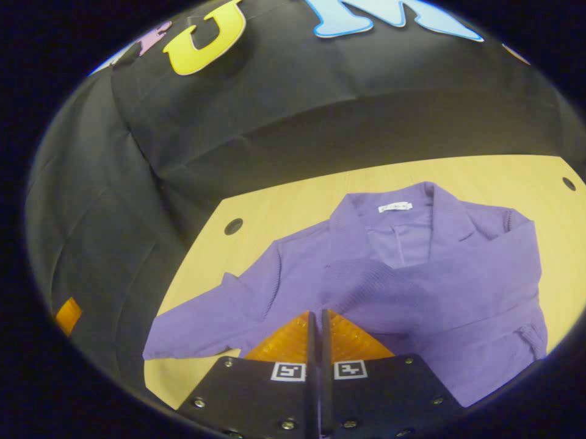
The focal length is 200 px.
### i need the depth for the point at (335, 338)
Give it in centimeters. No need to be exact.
I'd estimate 9 cm.

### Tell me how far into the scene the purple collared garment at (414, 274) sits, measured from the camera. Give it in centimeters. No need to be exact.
Close to 19 cm.

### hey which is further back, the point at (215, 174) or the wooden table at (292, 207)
The point at (215, 174) lies farther out.

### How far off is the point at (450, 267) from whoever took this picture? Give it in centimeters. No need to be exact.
Its depth is about 17 cm.

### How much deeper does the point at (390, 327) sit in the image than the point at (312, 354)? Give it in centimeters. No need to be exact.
7 cm, approximately.

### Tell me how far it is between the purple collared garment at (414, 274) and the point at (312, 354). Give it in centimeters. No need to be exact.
Looks like 17 cm.

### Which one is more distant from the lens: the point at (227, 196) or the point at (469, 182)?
Looks like the point at (227, 196).

